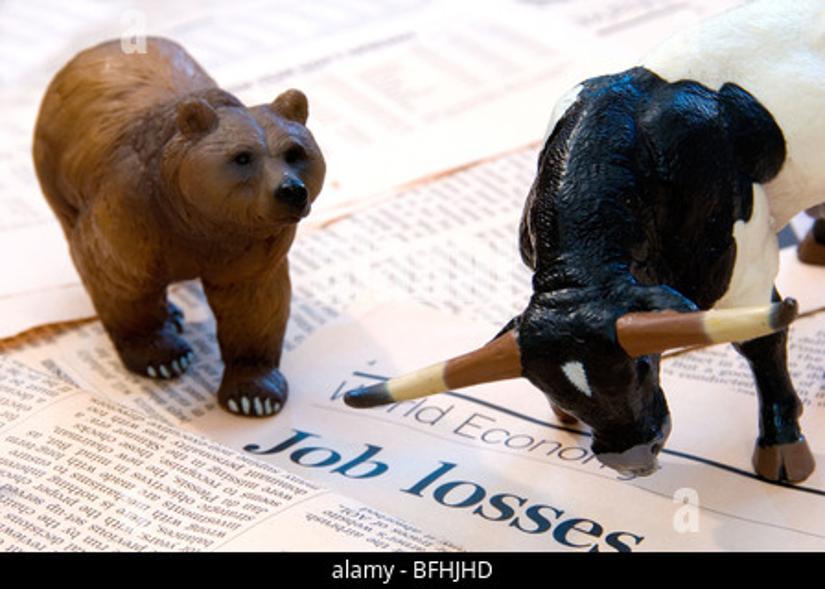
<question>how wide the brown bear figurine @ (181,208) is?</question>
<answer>1.8 in</answer>
